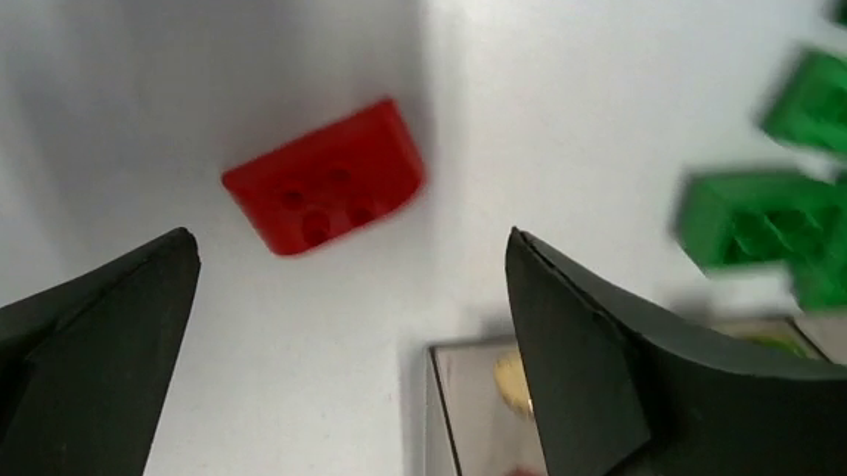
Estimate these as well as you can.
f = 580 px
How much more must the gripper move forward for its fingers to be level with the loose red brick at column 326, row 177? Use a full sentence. Depth-wise, along the approach, the loose red brick at column 326, row 177 lies in front of the fingers by 32 millimetres.
